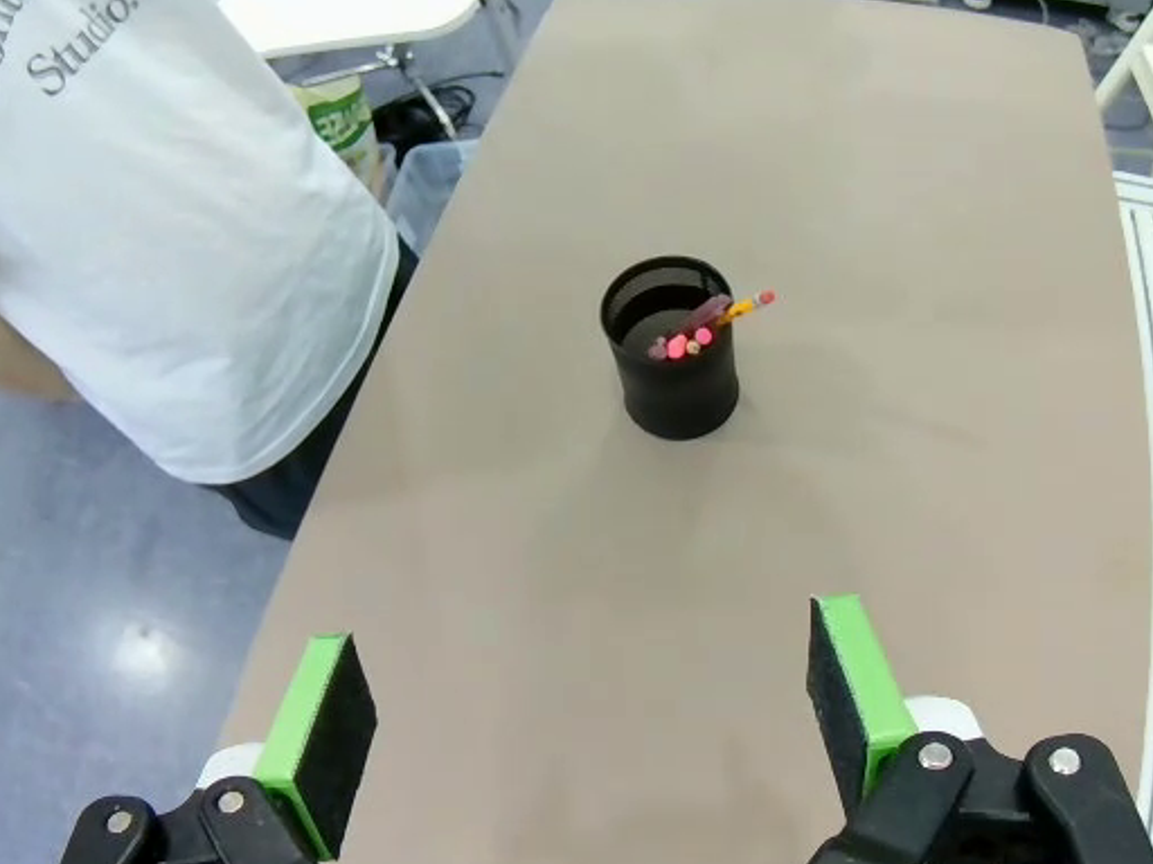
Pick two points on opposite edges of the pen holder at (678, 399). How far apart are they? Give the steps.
Real size ~ 12.1 cm
Opposite edges: (662, 257), (676, 436)
Size in the image = sqrt((676 - 662)**2 + (436 - 257)**2) = 180 px
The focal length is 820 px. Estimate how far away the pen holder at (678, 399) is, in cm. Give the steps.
Distance = focal length * real size / size in the image = 820 * 12.1 / 180 = 55.1 cm
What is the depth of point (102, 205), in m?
0.540
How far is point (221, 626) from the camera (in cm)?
163.5
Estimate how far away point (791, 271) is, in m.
0.617
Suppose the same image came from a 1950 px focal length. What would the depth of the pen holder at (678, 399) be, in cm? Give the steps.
Distance = focal length * real size / size in the image = 1950 * 12.1 / 180 = 131.1 cm
